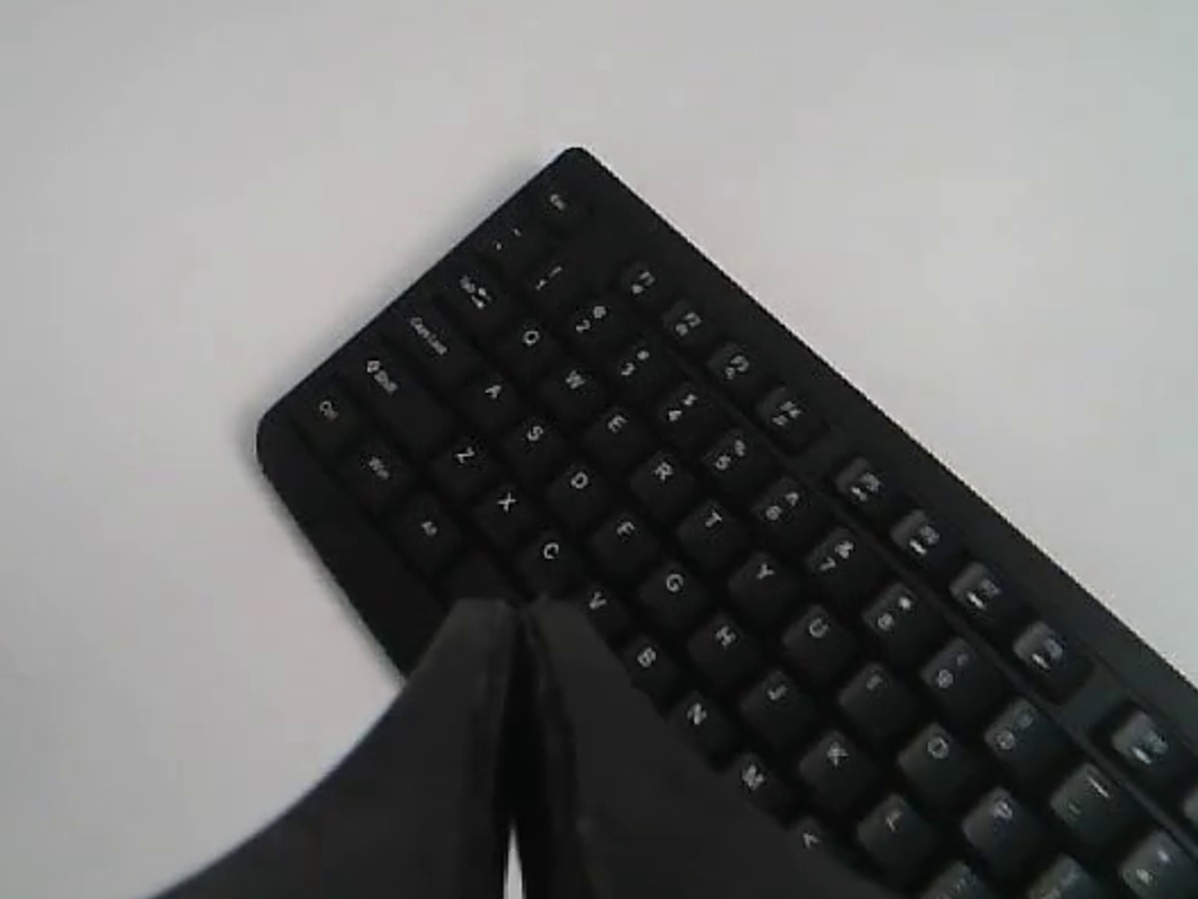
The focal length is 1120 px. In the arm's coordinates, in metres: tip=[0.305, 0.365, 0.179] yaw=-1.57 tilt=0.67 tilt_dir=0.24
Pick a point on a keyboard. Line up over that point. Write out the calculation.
Keyboard: pixel (572, 418)
Going straight down, the gripper lands at: (622, 758)
Error right in the picture ~ -0.011 m
Error up in the picture ~ 0.092 m
Picture right, in the arm's axes = (cos(yaw), sin(yaw)) = (cos(-1.57), sin(-1.57)) = (0.001, -1.000)
Picture up, in the arm's axes = (-sin(yaw), cos(yaw)) = (1.000, 0.001)
Move = error right * picture right + error up * picture up = -0.011 * (0.001, -1.000) + 0.092 * (1.000, 0.001) = (0.092, 0.011) m
New position = tip + move = (0.305, 0.365) + (0.092, 0.011) = (0.397, 0.376) m
Distance to move = sqrt(0.092**2 + 0.011**2) = 0.093 m
Lined up before the move (within 0.02 m)? 0.093 >= 0.02, so no
